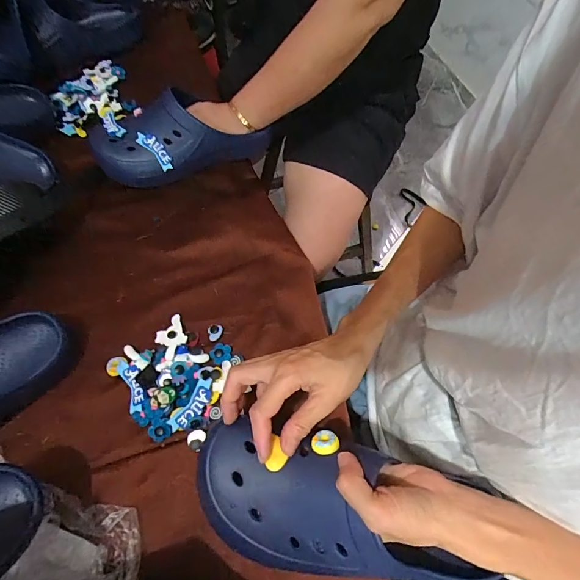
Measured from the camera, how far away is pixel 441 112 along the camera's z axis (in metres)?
1.596

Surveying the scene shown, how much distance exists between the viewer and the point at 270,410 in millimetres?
309

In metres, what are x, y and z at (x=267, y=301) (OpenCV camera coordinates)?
(-0.030, 0.015, 0.469)

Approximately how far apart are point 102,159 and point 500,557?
0.652 metres

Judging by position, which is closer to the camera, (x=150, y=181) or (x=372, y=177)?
(x=150, y=181)

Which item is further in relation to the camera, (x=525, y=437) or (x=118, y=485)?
(x=118, y=485)

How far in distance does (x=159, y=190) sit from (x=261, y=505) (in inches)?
17.92

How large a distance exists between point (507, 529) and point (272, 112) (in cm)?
55.8

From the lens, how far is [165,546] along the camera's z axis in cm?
35.2

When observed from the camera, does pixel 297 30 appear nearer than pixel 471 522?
No

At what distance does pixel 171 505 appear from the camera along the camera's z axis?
0.370 m

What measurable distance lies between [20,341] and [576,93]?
21.45 inches

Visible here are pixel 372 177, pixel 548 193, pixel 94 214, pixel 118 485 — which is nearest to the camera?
pixel 548 193

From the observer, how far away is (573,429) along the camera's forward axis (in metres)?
0.195

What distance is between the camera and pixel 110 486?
378mm

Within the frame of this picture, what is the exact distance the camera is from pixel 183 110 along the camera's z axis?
20.78 inches

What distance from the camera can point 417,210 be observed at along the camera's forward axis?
1.397 metres

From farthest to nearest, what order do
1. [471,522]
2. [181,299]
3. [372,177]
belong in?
[372,177], [181,299], [471,522]

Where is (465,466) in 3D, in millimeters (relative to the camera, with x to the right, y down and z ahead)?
(179, 180, 371)

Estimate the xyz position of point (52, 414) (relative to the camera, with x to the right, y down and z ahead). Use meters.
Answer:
(-0.270, 0.142, 0.414)

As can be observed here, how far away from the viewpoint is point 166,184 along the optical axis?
1.833 feet

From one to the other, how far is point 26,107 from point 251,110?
0.401 meters

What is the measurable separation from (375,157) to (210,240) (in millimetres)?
384
